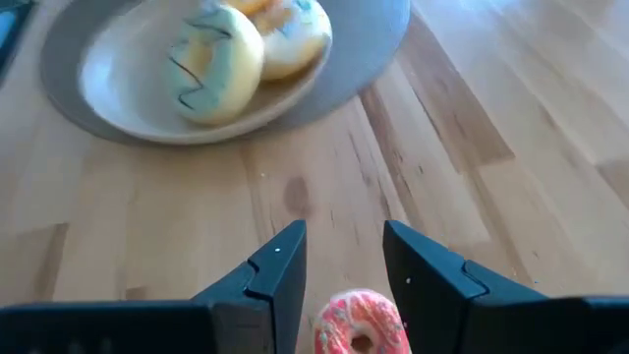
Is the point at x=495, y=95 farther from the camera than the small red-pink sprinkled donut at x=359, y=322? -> Yes
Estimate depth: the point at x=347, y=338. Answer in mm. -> Roughly 154 millimetres
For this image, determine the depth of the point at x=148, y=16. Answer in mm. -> Roughly 296 millimetres
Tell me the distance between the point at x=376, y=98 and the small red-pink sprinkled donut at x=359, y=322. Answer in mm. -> Roughly 170 millimetres
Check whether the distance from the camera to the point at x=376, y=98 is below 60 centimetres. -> Yes
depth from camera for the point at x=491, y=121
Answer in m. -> Roughly 0.237 metres
